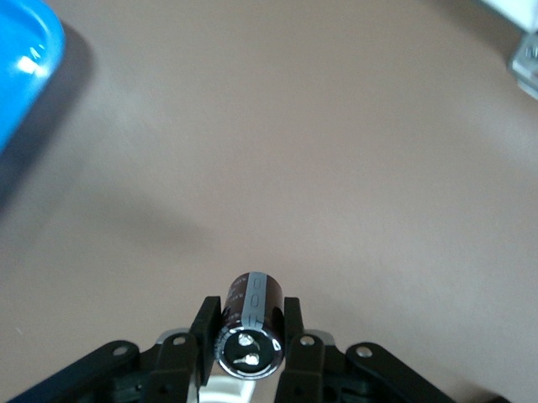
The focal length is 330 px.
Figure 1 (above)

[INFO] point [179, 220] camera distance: 29 centimeters
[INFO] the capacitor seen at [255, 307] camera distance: 14 centimeters
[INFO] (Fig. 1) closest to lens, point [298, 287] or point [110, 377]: point [110, 377]
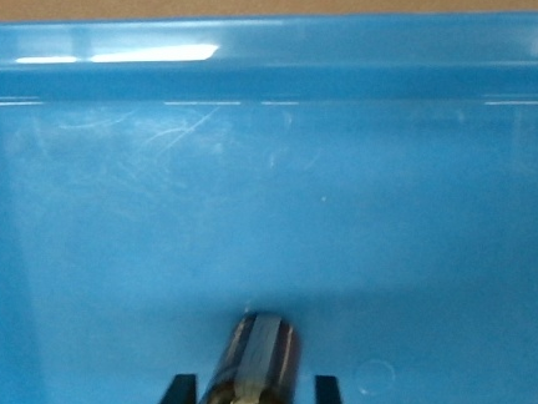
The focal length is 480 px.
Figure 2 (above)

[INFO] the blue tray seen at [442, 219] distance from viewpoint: 17 centimeters
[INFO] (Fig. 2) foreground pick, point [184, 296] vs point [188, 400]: point [188, 400]
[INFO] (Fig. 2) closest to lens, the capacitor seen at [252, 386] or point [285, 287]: the capacitor seen at [252, 386]
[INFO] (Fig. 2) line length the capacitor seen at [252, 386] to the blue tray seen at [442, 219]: 9 centimeters
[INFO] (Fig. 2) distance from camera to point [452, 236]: 17 centimeters
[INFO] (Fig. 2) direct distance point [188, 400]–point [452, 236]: 11 centimeters
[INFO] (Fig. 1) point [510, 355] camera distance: 32 centimeters
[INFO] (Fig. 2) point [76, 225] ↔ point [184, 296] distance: 5 centimeters
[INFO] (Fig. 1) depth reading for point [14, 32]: 28 centimeters
